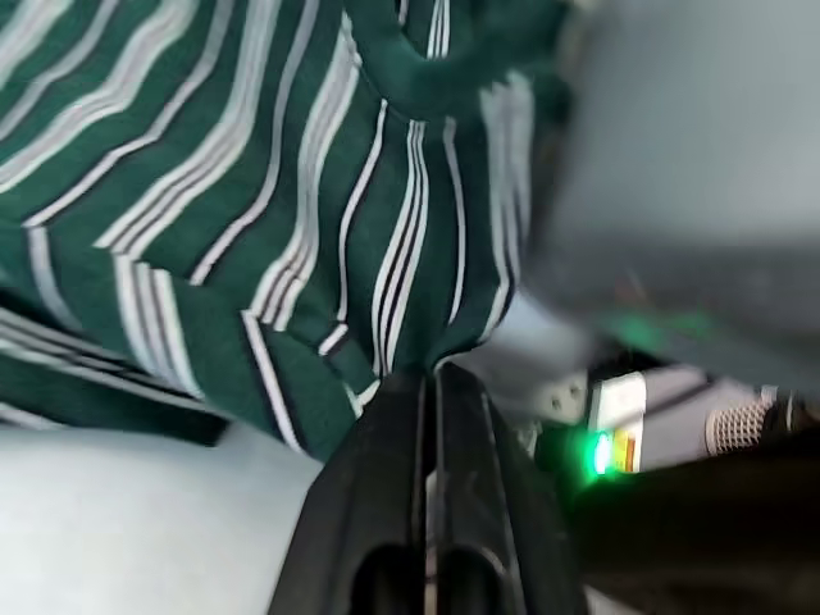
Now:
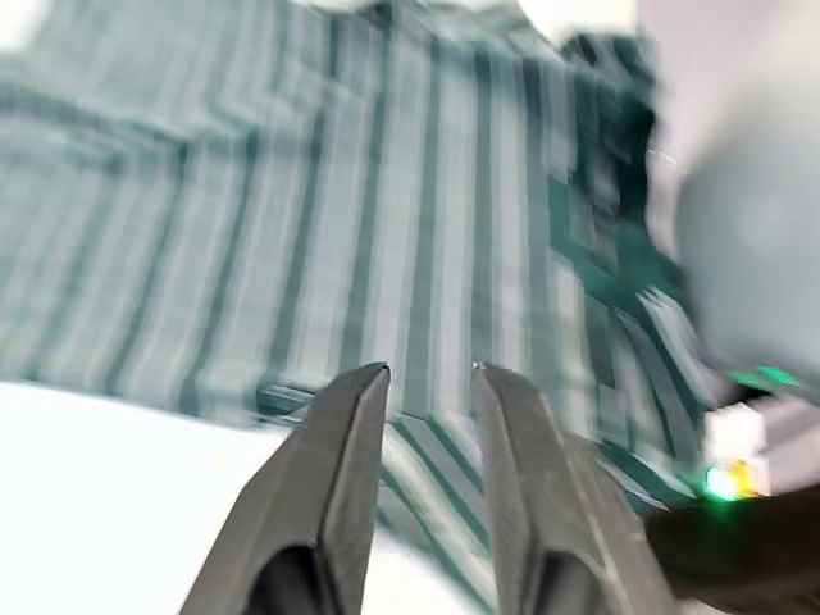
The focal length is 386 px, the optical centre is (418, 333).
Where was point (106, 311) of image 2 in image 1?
out of view
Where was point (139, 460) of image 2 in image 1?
out of view
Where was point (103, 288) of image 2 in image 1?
out of view
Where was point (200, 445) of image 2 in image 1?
out of view
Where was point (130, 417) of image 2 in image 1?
out of view
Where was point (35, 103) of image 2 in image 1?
out of view
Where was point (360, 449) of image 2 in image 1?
on the gripper
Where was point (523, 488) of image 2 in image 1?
on the gripper
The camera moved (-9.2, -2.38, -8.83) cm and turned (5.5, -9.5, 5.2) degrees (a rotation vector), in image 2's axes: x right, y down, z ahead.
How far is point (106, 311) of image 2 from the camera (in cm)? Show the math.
In image 1: out of view, so can't triangulate
Estimated depth ≈ 20.5 cm
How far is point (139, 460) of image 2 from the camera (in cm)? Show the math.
In image 1: out of view, so can't triangulate
Estimated depth ≈ 18.7 cm
